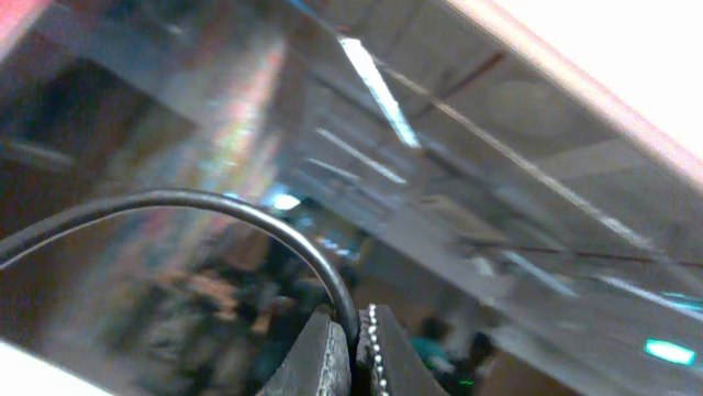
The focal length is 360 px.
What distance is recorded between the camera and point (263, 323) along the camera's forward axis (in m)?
2.35

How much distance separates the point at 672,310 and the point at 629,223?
980 mm

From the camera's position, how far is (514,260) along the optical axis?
3.44m

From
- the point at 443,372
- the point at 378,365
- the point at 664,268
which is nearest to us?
the point at 378,365

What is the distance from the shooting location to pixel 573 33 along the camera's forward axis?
76.3 centimetres

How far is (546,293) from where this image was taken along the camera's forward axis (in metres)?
3.48

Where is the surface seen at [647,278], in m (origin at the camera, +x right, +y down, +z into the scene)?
(2.343, 0.641, 2.816)

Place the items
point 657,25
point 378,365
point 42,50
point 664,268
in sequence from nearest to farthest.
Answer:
1. point 378,365
2. point 42,50
3. point 657,25
4. point 664,268

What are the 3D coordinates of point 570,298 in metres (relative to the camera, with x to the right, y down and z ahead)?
(2.082, 0.962, 3.400)

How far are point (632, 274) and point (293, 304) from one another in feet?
8.93

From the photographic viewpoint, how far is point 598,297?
323.5 centimetres

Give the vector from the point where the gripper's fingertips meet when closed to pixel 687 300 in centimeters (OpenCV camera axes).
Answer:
(259.0, 76.1, 265.2)

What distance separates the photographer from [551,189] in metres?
2.64

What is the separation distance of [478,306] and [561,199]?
1164mm

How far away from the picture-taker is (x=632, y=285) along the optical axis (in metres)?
2.96

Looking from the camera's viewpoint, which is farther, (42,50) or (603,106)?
(603,106)

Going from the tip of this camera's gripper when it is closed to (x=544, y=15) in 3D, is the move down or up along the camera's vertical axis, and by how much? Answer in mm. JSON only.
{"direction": "up", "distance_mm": 428}

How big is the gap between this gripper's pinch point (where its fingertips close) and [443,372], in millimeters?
2742

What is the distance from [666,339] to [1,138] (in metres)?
4.35

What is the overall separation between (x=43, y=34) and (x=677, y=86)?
1.23m

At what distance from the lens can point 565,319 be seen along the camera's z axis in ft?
11.39

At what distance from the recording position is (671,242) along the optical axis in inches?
97.86

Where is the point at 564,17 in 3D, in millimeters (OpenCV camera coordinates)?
(453, -391, 761)

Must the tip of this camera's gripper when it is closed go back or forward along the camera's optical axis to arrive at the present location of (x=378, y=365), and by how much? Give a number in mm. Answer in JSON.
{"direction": "back", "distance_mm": 31}

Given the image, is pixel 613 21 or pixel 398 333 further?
pixel 613 21

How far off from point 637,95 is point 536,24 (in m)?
0.27

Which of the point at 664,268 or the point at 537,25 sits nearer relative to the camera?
the point at 537,25
